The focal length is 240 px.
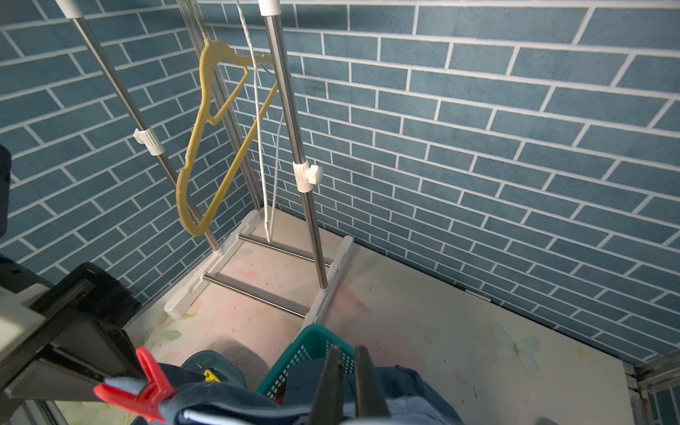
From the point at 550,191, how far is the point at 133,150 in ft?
3.006

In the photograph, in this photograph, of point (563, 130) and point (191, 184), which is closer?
point (563, 130)

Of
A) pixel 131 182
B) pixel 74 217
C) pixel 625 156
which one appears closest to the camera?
pixel 625 156

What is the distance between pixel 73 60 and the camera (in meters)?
0.467

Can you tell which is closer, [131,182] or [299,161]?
[299,161]

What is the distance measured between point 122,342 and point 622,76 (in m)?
0.597

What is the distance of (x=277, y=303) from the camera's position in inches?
25.63

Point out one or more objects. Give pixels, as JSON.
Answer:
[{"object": "yellow hanger", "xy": [205, 147]}]

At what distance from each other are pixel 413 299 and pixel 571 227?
1.242 feet

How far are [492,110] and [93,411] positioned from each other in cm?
97.7

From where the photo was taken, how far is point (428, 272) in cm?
73.1

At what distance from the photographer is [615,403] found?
50.7cm

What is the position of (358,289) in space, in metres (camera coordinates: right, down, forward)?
(0.044, 0.189, 0.701)

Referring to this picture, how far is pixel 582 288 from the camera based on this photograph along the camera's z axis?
50.5 cm

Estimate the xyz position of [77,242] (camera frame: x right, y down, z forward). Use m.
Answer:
(-0.622, 0.048, 0.557)

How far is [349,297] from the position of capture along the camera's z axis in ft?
2.248

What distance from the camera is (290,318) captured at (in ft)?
2.115

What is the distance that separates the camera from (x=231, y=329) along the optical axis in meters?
0.631
